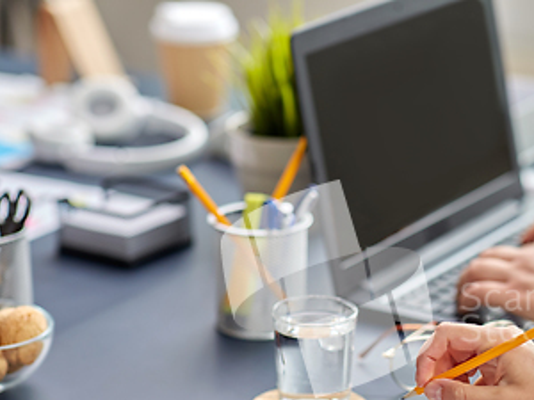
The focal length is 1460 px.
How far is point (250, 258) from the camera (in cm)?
113.2
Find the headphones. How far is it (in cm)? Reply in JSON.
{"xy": [118, 127], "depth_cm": 157.7}
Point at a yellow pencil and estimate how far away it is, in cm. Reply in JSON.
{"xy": [517, 342], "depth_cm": 95.5}
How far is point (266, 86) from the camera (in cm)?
135.2
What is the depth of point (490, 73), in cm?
139.3
